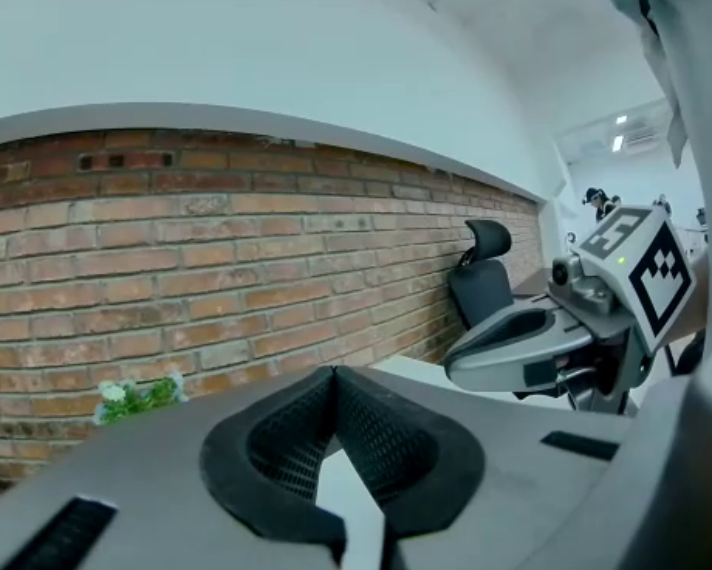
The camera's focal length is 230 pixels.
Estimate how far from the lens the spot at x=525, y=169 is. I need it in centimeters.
The depth is 168.4 cm.
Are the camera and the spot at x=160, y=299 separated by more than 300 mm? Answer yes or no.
Yes
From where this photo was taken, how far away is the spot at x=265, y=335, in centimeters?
56.1 cm or so.
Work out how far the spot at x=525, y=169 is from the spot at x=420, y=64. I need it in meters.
Roughly 1.485 m.
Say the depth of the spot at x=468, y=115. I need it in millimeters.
1024 mm, roughly.
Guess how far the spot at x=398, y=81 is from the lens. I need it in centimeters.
Roughly 68.3 cm from the viewpoint.
